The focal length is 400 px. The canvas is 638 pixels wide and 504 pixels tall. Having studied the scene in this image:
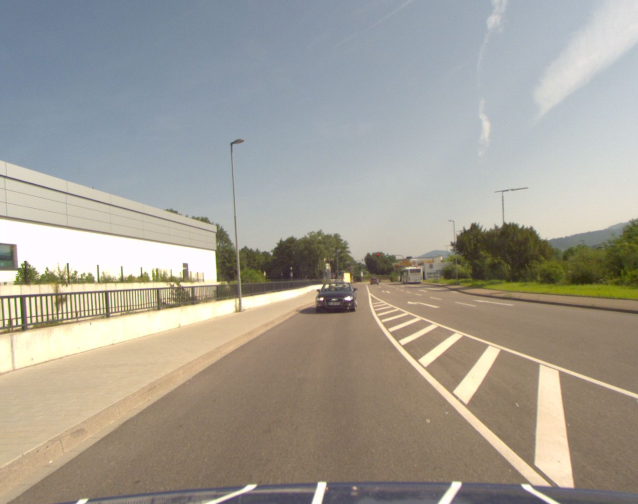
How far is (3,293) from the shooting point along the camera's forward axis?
16.7 metres

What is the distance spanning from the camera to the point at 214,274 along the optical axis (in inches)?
1886

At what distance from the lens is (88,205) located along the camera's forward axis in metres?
28.1

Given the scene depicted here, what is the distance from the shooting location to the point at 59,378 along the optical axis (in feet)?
22.9

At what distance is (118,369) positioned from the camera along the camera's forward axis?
7431 mm

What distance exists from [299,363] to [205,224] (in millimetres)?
40071

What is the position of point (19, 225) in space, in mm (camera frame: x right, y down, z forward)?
(-16936, -1453, 22792)

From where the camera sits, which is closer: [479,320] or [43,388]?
[43,388]

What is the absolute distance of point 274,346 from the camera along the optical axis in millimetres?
9903

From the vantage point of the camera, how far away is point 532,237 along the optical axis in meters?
36.3

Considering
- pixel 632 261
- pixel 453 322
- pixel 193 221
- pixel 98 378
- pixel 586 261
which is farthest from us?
pixel 193 221

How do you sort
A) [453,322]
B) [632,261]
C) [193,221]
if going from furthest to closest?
1. [193,221]
2. [632,261]
3. [453,322]

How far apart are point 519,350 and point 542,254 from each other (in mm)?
30849

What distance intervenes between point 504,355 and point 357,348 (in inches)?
128

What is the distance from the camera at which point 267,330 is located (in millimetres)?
12862

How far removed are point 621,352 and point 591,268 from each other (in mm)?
20203

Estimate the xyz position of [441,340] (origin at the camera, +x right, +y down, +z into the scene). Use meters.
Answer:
(3.11, 2.28, 10.01)

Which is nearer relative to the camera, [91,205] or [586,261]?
[91,205]

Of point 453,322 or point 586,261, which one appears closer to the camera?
point 453,322

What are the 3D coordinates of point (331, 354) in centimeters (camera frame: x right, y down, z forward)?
(28, 231, 877)

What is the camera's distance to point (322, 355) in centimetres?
858

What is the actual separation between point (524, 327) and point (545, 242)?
29.1m

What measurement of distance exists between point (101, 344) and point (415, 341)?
766 centimetres
